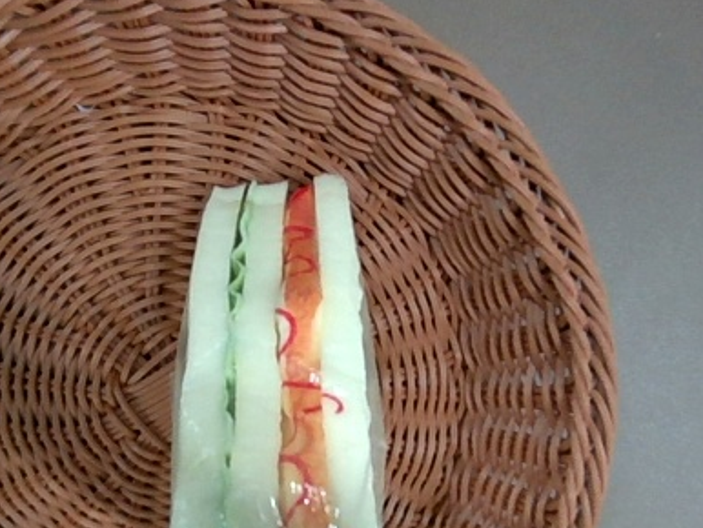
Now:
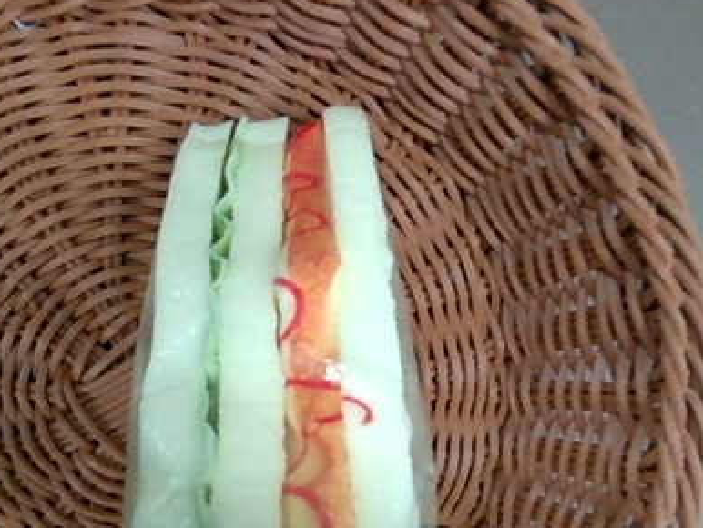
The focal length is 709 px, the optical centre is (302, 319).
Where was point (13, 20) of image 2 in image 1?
[76, 105]
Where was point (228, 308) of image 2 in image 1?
[242, 330]
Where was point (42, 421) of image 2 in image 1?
[97, 415]
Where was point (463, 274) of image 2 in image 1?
[427, 299]
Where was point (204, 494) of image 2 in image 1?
[226, 459]
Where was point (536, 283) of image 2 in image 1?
[483, 307]
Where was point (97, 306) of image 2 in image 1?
[140, 326]
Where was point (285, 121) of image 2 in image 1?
[285, 184]
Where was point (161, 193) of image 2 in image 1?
[190, 239]
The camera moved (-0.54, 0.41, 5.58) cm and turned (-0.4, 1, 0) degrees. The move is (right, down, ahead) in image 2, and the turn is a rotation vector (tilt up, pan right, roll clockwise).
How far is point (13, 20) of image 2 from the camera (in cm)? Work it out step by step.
Match in image 1: (76, 105)
Lens distortion: small
Corrected for the turn = (76, 105) rotated by (0.4, -1, 0) degrees = (62, 98)
Shift in y = 98 - 20 = 78 px
Pixels from centre = 98 - 319 = -221 px
Depth = (focal length * move down - pixels from centre * move ahead) / shift = (709 * 0.41 - (-221) * 5.58) / 78 = (290.69 - (-1233.18)) / 78 = 1523.87 / 78 = 19.5 cm
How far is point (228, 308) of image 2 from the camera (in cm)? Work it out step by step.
Match in image 1: (242, 330)
Lens distortion: small
Corrected for the turn = (242, 330) rotated by (0.4, -1, 0) degrees = (230, 325)
Shift in y = 325 - 308 = 17 px
Pixels from centre = 325 - 319 = 6 px
Depth = (focal length * move down - pixels from centre * move ahead) / shift = (709 * 0.41 - 6 * 5.58) / 17 = (290.69 - 33.48) / 17 = 257.21 / 17 = 15.1 cm
